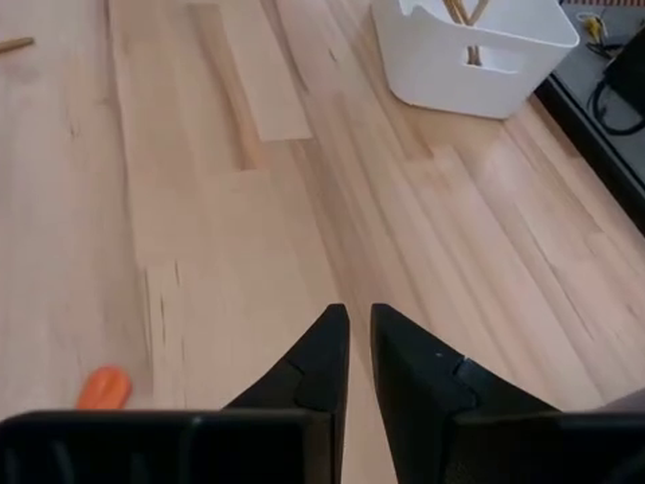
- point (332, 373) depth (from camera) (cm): 6.9
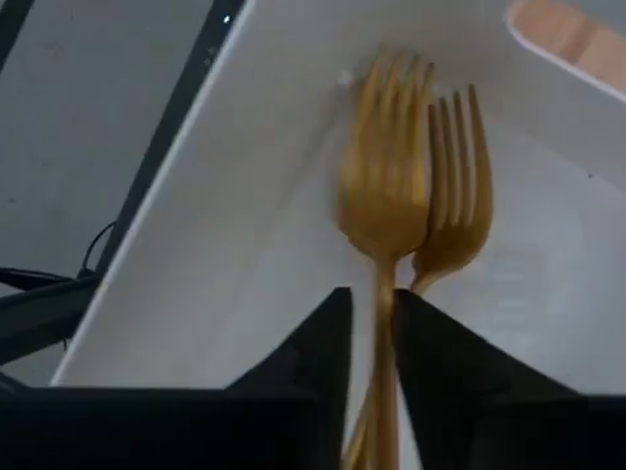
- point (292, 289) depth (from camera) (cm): 16.1
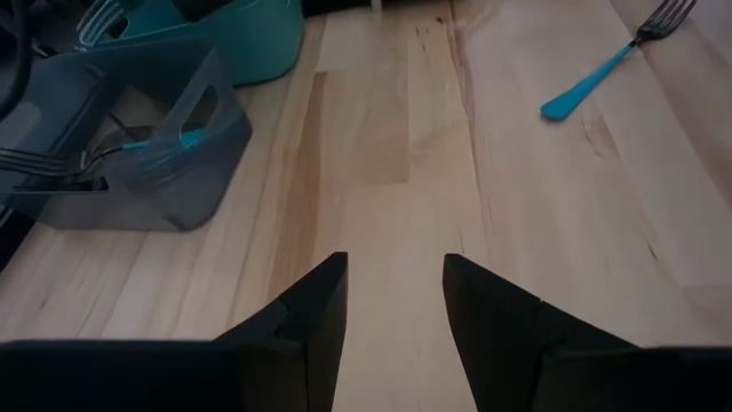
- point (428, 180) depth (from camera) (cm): 26.3
